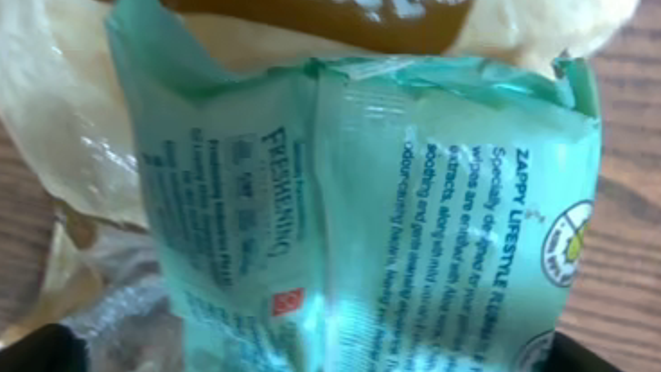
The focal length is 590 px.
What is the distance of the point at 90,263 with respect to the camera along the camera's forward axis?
169 mm

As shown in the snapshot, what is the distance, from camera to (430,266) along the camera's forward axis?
89 mm

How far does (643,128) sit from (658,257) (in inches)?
1.60

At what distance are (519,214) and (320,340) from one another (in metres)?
0.04

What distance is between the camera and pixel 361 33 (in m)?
0.15

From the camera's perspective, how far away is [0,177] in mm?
162

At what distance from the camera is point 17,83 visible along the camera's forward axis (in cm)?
15.0

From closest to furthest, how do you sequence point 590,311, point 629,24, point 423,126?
1. point 423,126
2. point 629,24
3. point 590,311

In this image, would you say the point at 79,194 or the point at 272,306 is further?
the point at 79,194

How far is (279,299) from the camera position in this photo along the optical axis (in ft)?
0.32

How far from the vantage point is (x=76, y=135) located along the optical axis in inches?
6.08

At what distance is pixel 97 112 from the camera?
0.496 feet

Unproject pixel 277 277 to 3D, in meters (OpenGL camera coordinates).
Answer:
(-0.009, -0.015, -0.095)

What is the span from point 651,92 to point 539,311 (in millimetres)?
99

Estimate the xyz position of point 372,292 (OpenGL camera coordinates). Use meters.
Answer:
(0.006, -0.016, -0.093)

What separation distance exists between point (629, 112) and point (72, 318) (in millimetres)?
169

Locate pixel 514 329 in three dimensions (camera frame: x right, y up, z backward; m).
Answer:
(0.028, -0.022, -0.092)

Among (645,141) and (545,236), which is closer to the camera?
(545,236)

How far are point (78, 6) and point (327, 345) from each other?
0.11 meters

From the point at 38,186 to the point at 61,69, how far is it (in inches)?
1.45

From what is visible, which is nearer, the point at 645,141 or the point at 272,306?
the point at 272,306

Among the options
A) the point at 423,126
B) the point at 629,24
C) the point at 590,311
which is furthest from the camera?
the point at 590,311

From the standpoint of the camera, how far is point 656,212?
0.17 meters
